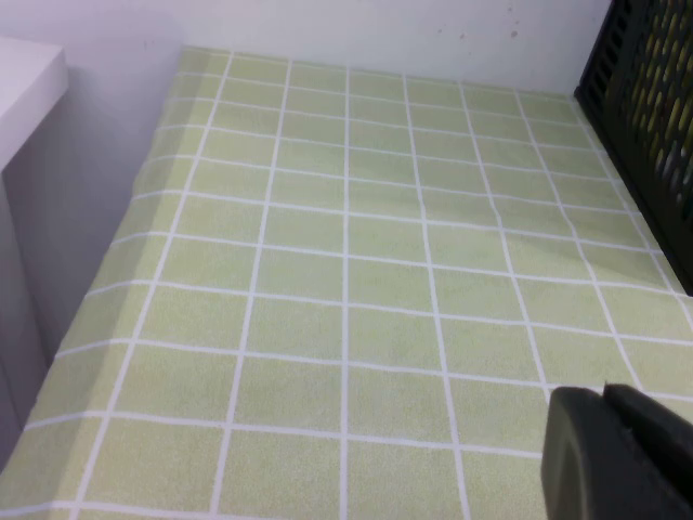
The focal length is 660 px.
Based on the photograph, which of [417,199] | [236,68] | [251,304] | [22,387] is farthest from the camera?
[22,387]

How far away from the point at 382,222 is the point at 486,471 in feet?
0.573

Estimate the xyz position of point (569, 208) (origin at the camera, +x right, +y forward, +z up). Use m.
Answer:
(0.149, 0.450, 0.039)

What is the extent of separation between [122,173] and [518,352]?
44.2 cm

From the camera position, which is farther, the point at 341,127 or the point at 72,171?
the point at 72,171

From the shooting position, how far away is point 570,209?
0.449m

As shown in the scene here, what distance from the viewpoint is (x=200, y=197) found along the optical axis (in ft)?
1.308

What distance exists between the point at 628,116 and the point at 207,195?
319mm

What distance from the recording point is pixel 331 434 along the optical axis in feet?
0.922

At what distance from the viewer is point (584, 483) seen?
8.6 cm

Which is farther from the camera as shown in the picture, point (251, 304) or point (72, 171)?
point (72, 171)

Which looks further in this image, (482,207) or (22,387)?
(22,387)

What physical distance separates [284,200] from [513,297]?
5.91 inches

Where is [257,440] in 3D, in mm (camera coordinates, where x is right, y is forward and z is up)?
(-38, 274, -72)

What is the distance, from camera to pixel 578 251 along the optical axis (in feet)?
1.352

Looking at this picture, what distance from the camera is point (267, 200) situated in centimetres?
40.7

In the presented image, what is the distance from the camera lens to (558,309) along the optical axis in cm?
36.7

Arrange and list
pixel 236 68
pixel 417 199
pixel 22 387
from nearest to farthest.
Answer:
pixel 417 199 < pixel 236 68 < pixel 22 387

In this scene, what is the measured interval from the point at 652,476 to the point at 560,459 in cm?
2.4

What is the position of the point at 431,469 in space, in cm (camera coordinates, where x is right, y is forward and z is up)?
(3.4, 27.5, -8.5)

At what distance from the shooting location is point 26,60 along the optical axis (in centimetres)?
51.5

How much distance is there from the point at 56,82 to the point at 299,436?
0.398 meters

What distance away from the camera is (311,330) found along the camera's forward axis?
0.327m
